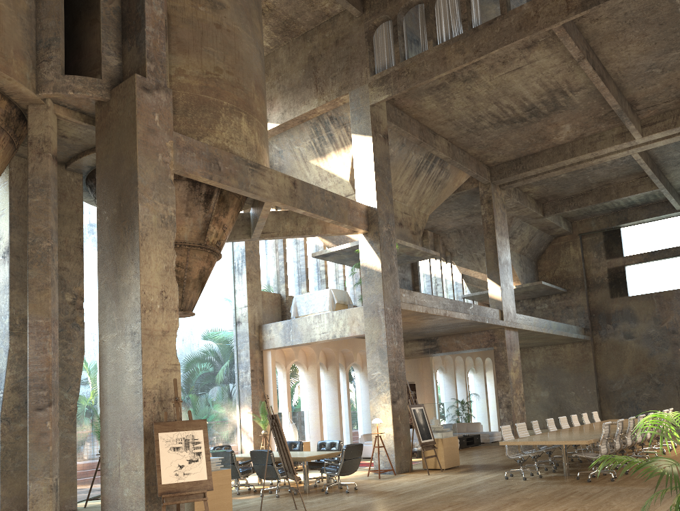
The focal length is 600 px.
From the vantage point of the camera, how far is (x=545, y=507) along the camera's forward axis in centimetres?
812

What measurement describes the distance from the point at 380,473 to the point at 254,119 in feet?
25.6

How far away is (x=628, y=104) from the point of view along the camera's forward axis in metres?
17.1

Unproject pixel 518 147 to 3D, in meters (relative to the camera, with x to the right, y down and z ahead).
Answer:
(5.63, -3.35, 19.61)

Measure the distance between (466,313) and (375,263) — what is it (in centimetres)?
480

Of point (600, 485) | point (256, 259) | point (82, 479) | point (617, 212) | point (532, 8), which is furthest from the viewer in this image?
point (82, 479)

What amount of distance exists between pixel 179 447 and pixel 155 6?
6.52 metres

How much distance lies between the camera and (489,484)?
1069cm

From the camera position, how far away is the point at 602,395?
85.8ft

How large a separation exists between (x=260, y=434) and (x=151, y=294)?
8969 mm

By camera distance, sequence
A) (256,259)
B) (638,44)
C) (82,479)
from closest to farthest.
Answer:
1. (638,44)
2. (256,259)
3. (82,479)

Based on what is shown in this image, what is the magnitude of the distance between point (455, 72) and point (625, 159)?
30.5 ft

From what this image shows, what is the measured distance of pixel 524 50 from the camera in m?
14.4

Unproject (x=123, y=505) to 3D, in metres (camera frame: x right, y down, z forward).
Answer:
(-2.95, 3.37, 7.78)

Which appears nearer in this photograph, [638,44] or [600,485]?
[600,485]

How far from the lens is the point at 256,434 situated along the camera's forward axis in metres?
16.0

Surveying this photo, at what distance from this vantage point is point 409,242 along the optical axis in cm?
1914

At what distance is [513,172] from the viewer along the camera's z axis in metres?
20.4

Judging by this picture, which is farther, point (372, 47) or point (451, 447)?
point (372, 47)

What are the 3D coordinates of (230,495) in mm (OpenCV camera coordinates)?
(-1725, 3763, 9051)

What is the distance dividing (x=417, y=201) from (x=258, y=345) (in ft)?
23.3

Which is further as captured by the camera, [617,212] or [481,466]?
[617,212]

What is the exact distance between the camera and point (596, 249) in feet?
90.3
